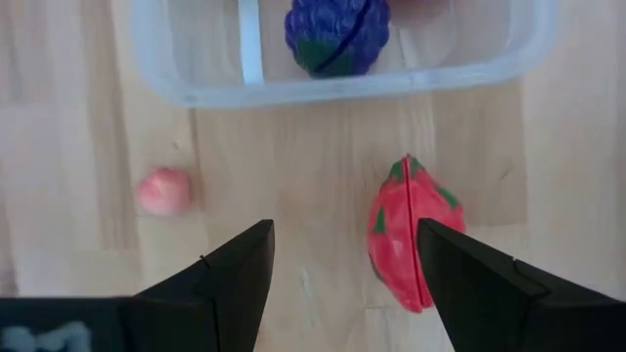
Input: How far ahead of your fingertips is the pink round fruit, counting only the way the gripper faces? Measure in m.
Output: 0.064m.
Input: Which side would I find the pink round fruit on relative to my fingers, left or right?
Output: Left.
